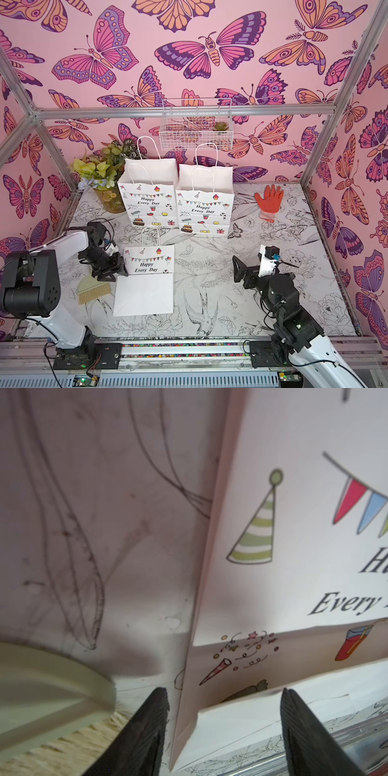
- If the hand keeps moving straight where it points, how far until the fingertips are level with the paper bag at <329, 556>?
- 1.8 centimetres
- Does the hand's line of travel pass the paper bag at <329, 556> at a distance of 3 centimetres or less?
[A] Yes
[B] No
- B
